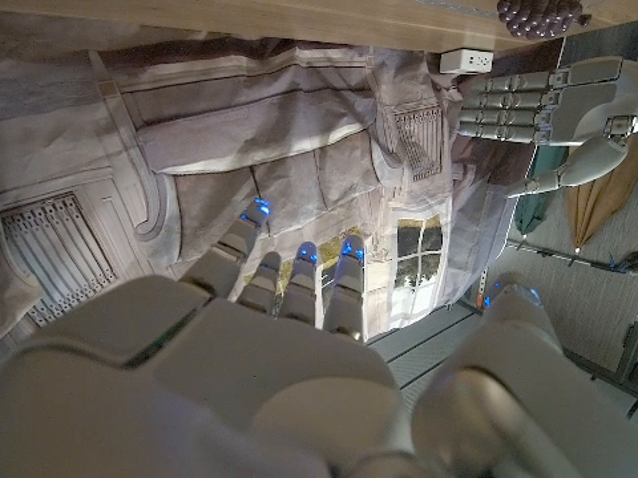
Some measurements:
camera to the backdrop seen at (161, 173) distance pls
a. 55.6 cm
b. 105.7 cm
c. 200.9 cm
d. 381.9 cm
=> a
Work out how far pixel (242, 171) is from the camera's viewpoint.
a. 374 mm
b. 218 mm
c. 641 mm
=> c
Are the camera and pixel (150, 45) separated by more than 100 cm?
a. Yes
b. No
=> b
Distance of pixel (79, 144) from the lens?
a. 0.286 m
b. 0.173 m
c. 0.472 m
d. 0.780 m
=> c
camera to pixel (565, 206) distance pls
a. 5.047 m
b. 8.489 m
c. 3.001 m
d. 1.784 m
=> d
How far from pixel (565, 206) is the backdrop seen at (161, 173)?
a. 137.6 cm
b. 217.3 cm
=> b
